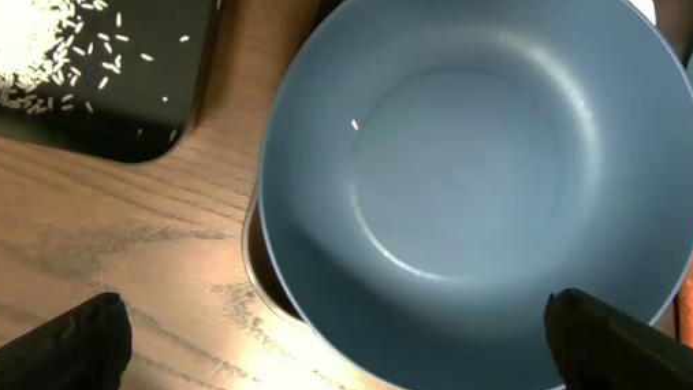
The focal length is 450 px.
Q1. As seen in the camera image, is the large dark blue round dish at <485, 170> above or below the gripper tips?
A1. Above.

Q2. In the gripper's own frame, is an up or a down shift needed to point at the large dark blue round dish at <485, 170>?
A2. down

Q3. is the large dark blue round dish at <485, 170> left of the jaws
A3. No.

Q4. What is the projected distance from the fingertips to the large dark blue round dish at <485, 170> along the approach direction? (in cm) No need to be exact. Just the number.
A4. 14

